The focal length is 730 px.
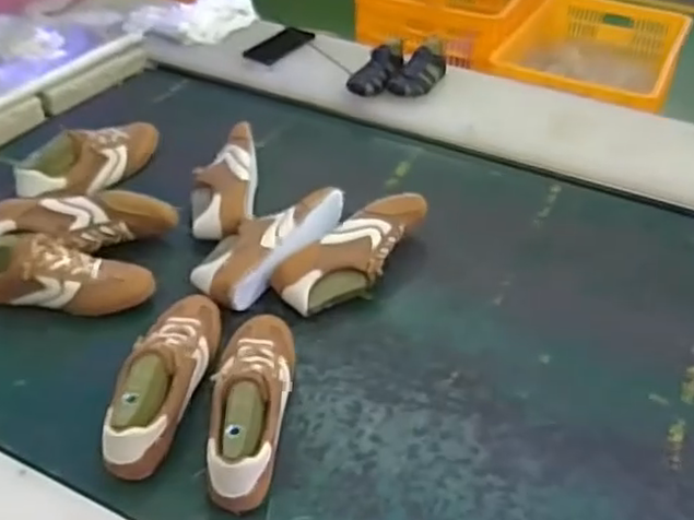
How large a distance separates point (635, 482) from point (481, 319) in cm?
28.7

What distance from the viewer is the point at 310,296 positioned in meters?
0.99

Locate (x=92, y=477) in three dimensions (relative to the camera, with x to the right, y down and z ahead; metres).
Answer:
(-0.271, 0.232, 0.795)

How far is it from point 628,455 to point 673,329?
0.822 ft

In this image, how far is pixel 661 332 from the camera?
1001 millimetres

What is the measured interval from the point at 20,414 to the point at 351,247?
45.4 cm

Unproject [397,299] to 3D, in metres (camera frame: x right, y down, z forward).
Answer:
(0.071, 0.056, 1.035)

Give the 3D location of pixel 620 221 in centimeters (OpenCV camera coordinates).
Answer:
(45.1, -6.4, 119.0)

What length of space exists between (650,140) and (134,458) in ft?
3.35

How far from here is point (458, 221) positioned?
119.1cm

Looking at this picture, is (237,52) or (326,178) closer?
(326,178)

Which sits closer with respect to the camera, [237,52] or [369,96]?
[369,96]

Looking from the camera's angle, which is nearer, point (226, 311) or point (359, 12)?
point (226, 311)

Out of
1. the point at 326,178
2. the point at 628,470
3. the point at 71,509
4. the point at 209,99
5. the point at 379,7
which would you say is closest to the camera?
the point at 71,509

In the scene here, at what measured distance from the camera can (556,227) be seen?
1.18m

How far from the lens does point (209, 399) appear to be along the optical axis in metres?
0.85

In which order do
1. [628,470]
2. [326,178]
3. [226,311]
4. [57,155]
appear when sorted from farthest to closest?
[326,178], [57,155], [226,311], [628,470]

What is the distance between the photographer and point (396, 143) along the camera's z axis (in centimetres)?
136.4

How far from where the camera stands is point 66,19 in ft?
5.22

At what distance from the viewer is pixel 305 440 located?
85.0 centimetres

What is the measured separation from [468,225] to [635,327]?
1.008ft

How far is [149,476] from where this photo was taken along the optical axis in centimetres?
80.0

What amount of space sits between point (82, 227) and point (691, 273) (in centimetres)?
89.4
